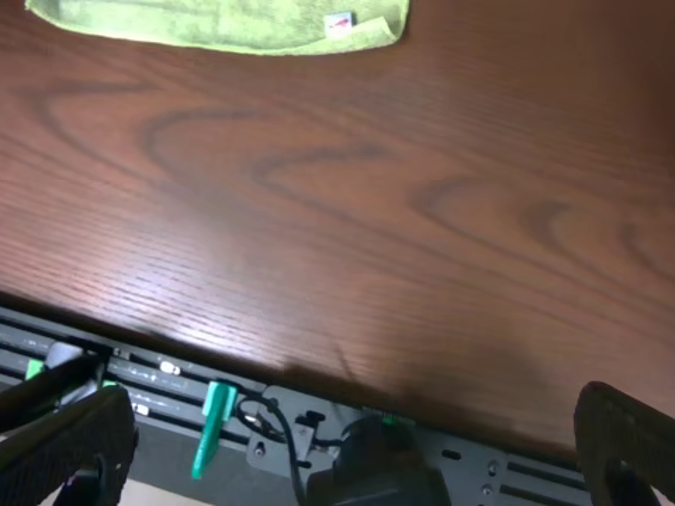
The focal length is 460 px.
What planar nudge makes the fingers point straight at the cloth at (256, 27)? The move is 0.076 m to the left and 0.083 m up.
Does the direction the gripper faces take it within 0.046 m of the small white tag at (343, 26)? Nope
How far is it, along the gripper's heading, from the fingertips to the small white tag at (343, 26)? 0.331 m in the pointing direction.
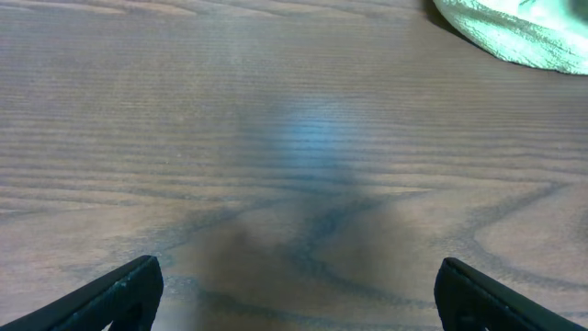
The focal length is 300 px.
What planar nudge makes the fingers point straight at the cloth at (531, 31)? The move is 0.231 m to the right and 0.063 m up.
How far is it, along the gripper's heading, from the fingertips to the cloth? 0.249 m in the pointing direction.
